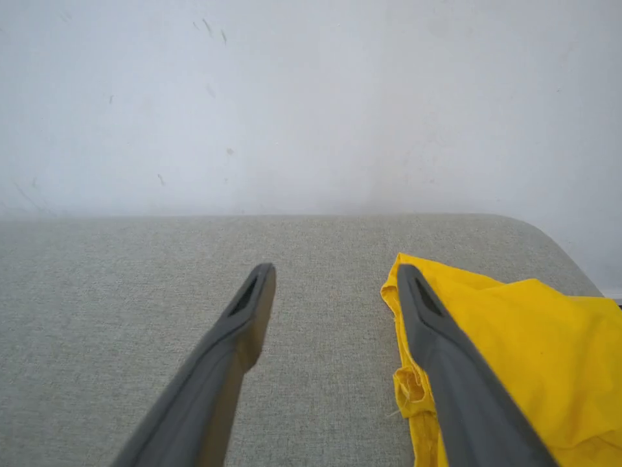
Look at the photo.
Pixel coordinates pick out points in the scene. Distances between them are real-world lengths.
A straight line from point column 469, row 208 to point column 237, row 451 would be 0.481 metres long.
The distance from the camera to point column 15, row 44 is 0.430 metres.
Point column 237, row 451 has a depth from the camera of 0.202 metres.
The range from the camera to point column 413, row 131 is 0.448 metres.
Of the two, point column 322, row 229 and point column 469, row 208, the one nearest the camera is point column 322, row 229.
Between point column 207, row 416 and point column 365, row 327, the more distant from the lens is point column 365, row 327.
